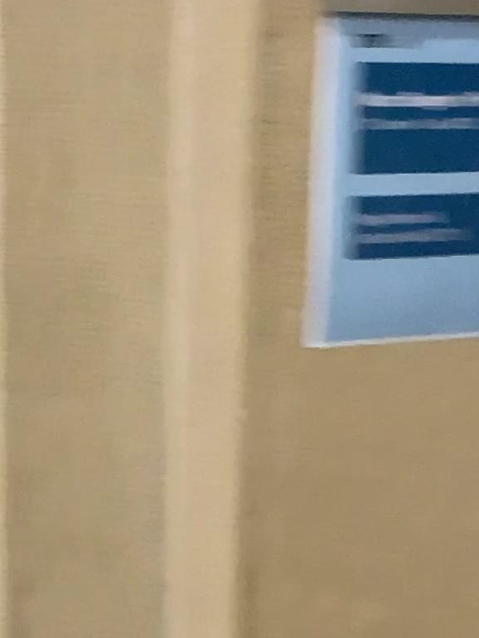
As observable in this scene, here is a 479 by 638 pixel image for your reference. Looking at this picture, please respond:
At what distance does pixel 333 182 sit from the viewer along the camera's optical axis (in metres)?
1.17

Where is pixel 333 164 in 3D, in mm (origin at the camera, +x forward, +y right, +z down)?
(1168, 81, -133)

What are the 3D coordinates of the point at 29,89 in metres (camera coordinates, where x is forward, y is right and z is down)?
(1.22, -0.19, -0.21)

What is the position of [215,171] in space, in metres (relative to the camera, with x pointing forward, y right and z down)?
(1.21, -0.02, -0.13)

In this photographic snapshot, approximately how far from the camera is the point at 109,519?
131cm

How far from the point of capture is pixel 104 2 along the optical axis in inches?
48.2

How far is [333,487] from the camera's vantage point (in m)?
1.23

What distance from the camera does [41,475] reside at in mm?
1277

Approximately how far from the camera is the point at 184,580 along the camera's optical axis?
1.32 metres

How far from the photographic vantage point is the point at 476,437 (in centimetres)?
128

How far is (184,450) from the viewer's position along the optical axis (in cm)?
129

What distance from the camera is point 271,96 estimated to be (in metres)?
1.14
